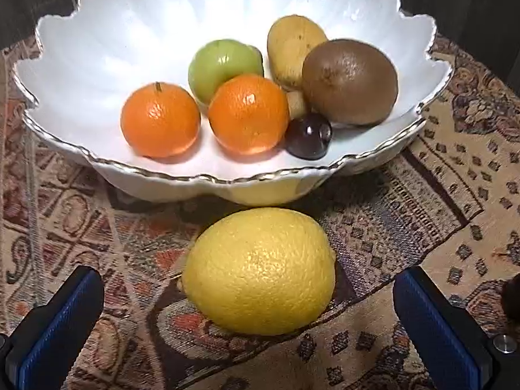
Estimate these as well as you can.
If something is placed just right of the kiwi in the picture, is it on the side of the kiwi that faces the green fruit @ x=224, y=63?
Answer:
No.
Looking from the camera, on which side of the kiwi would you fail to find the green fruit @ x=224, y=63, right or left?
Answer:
Right.
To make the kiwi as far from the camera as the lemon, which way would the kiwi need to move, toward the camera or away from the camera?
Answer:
Toward the camera.
